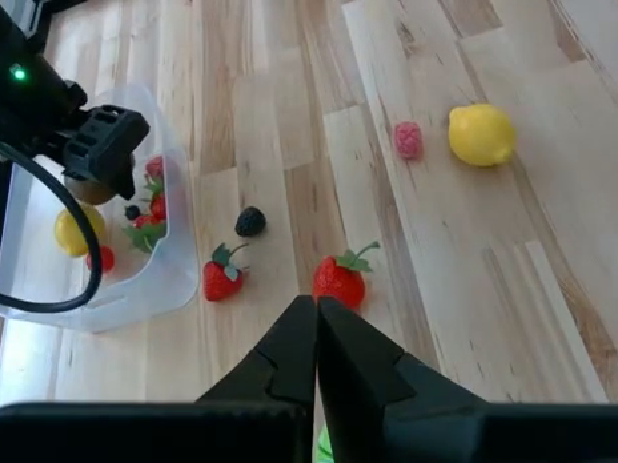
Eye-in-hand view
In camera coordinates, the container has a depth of 32.2 centimetres.
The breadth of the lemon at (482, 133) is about 4.6 centimetres.
